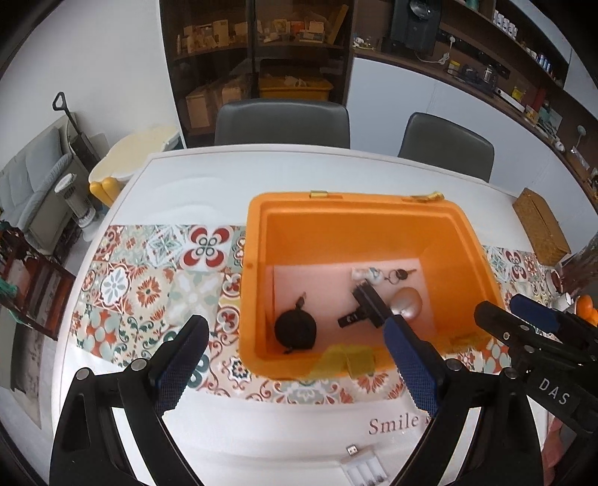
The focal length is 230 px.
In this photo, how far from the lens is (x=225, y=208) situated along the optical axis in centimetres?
44.4

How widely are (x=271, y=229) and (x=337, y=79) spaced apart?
1.279 meters

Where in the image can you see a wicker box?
[542,225]

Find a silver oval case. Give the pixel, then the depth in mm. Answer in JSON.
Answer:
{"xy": [407, 304], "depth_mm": 299}

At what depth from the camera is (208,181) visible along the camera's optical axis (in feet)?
1.614

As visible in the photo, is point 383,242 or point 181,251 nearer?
point 383,242

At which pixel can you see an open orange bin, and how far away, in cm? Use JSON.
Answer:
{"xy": [257, 276], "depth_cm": 20.3}

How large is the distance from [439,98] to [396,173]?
67.3 centimetres

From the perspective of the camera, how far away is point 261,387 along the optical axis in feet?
0.890

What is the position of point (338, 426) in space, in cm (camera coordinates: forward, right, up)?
(24.2, 5.6, -23.2)

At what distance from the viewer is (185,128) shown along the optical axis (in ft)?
3.370

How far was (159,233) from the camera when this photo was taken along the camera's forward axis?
0.407 m

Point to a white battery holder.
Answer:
[364, 472]

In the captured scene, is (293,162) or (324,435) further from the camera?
(293,162)

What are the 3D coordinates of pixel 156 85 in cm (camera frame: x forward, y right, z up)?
(97.4, -91.0, 109.2)

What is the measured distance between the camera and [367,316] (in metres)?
0.307

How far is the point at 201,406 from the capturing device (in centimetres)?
24.7

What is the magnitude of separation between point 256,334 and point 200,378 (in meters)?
0.180

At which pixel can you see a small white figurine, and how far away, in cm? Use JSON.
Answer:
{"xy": [368, 274], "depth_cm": 32.9}

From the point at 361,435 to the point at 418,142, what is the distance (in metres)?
0.730

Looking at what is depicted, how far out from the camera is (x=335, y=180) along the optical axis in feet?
1.654

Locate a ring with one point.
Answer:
(400, 274)
